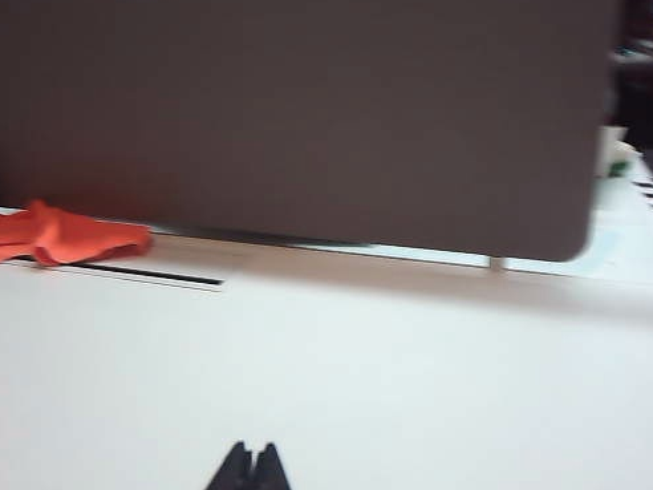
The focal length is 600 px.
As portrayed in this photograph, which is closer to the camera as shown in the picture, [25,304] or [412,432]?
[412,432]

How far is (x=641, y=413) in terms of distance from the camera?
0.510 metres

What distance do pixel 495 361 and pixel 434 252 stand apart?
27.3cm

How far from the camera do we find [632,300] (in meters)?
0.704

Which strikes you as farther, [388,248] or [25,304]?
[388,248]

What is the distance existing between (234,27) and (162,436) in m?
0.499

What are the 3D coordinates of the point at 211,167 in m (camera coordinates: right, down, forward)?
(-0.159, -0.107, 0.833)

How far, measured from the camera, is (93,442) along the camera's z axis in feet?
1.560

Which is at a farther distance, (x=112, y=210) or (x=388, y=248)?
(x=112, y=210)

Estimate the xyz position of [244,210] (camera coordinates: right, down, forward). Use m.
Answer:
(-0.115, -0.049, 0.846)

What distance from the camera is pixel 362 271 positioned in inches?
30.74

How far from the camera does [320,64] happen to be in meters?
0.733

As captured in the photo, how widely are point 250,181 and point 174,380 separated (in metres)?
0.344

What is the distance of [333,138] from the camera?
0.765 m

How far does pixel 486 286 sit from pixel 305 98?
0.322 meters

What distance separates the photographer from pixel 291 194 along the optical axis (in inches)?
32.03

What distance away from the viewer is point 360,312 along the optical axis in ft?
2.226

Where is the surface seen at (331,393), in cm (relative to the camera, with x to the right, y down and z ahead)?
(0.4, 13.1, 53.5)

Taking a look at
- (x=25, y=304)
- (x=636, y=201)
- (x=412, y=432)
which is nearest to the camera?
(x=412, y=432)

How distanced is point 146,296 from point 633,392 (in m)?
0.519

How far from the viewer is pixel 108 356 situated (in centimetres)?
59.3

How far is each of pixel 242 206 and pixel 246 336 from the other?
10.42 inches

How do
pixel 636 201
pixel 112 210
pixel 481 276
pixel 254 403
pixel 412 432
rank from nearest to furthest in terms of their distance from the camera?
pixel 412 432
pixel 254 403
pixel 481 276
pixel 112 210
pixel 636 201
